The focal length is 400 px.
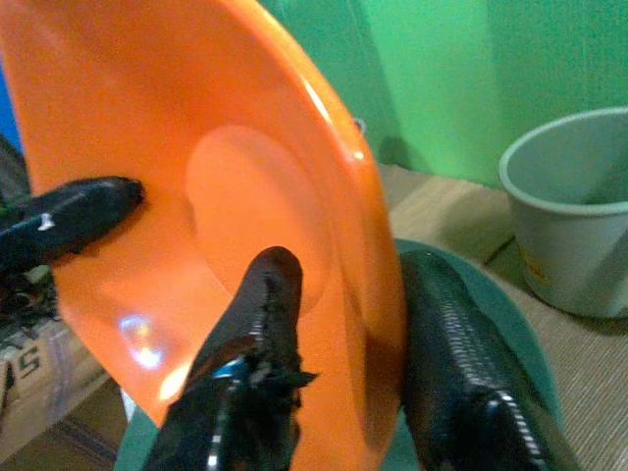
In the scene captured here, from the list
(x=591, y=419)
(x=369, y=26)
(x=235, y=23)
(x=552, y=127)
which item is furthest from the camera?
(x=369, y=26)

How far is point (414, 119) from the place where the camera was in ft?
1.19

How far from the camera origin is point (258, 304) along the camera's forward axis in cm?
7.3

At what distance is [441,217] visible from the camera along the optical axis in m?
0.35

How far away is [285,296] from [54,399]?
855 mm

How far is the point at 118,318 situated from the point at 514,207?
227 millimetres

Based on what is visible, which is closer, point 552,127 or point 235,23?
point 235,23

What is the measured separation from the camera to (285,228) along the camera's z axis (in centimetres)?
13.9

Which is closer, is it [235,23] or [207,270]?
[235,23]

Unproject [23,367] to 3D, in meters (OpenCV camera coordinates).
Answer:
(-0.618, 0.287, 0.843)

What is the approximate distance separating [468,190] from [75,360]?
801 mm

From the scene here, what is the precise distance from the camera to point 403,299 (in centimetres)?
7.3

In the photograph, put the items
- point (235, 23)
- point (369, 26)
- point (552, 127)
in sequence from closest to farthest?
point (235, 23) < point (552, 127) < point (369, 26)

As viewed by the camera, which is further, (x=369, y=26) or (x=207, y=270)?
(x=369, y=26)

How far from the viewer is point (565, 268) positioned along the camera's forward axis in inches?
8.51

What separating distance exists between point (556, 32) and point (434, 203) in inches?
6.72

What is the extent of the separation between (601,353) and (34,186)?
296 mm

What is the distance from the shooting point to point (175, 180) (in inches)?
7.42

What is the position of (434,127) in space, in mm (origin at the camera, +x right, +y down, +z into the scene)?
(105, -92, 347)

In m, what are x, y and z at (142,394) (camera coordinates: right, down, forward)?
(-0.088, 0.084, 0.205)

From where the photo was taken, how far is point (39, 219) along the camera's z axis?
0.585 feet

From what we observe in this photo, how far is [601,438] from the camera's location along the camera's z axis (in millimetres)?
181

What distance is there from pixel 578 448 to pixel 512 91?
0.21 m
